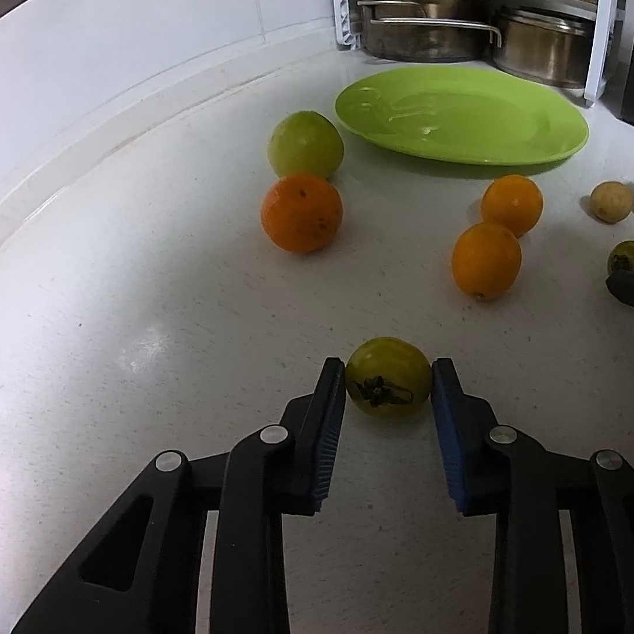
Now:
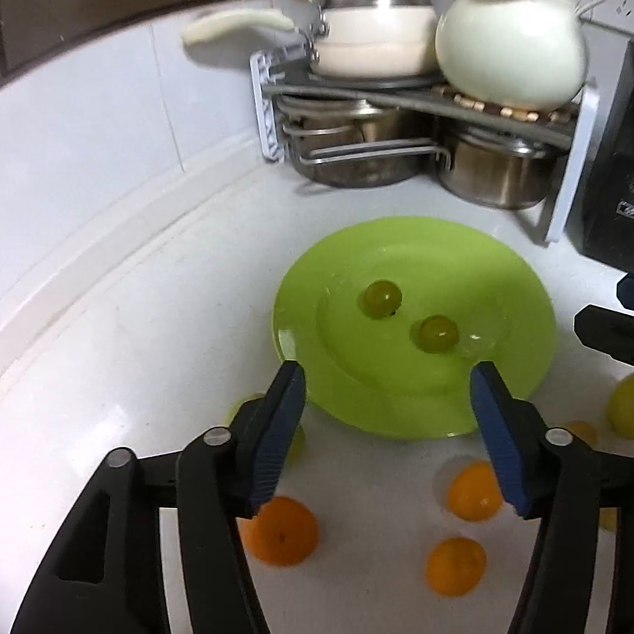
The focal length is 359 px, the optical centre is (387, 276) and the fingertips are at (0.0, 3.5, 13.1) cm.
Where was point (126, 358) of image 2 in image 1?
[195, 173]
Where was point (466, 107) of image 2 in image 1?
out of view
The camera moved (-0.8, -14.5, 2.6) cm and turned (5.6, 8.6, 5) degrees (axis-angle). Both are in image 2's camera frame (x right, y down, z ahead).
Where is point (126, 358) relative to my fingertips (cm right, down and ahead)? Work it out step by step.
Match in image 1: (195, 173)
Lens distortion: too large to triangulate
Estimated depth ≈ 24.3 cm
Right of the camera ≈ -22.5 cm
Down from the camera ≈ 7.0 cm
From the fingertips = (right, down, depth) − fingertips = (-22.5, 7.0, 24.3) − (0.0, 3.5, 13.1) = (-22.5, 3.5, 11.2) cm
If I closed now, would that point be between the fingertips? no
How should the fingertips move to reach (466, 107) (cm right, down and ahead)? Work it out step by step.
Match in image 1: out of view, so can't triangulate
Estimated depth ≈ 30.0 cm
Right of the camera ≈ 7.4 cm
Down from the camera ≈ -15.7 cm
From the fingertips = (right, down, depth) − fingertips = (7.4, -15.7, 30.0) − (0.0, 3.5, 13.1) = (7.4, -19.2, 16.9) cm
If I closed now, would that point be between the fingertips? no
